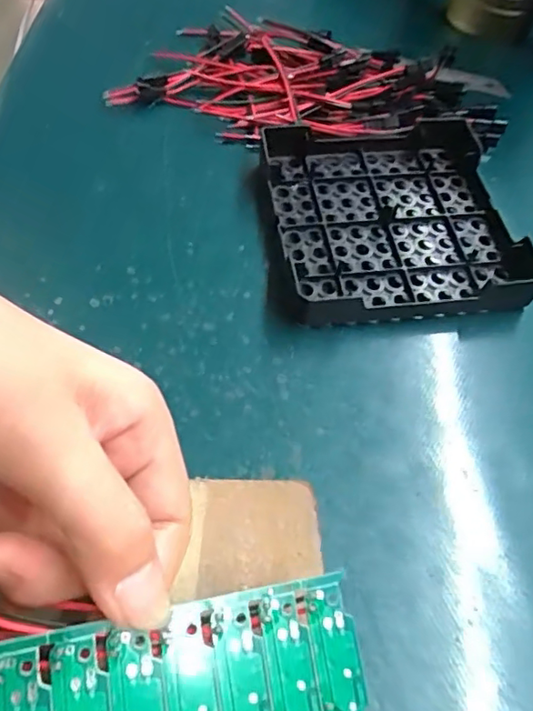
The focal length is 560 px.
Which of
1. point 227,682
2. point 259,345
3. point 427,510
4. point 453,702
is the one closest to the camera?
point 227,682

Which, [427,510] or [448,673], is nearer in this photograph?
[448,673]

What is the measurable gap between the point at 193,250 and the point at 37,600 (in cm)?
17.0

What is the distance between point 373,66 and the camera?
1.072 feet

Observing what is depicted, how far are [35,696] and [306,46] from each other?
0.358 m

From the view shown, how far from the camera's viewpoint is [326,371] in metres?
0.247

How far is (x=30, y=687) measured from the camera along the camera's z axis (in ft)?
0.460

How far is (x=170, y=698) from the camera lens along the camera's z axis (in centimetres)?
14.9

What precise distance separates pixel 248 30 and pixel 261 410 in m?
0.253

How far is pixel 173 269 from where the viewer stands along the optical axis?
0.867ft

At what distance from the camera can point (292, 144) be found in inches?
11.70

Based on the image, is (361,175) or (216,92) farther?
(216,92)

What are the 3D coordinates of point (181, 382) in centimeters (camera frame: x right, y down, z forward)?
(-3.6, 1.1, 23.6)

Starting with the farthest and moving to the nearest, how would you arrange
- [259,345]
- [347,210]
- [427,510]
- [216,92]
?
[216,92], [347,210], [259,345], [427,510]

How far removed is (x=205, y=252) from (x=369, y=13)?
0.299m

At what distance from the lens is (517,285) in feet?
0.815

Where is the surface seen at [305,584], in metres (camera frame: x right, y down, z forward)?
(0.011, 0.068, 0.167)

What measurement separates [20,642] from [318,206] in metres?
0.225

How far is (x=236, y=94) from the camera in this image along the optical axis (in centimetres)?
32.6

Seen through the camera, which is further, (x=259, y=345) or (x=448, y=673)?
(x=259, y=345)

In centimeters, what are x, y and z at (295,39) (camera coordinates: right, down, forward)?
(1.8, -19.9, 35.0)

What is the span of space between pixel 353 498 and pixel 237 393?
0.063m

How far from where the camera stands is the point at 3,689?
13.8 cm
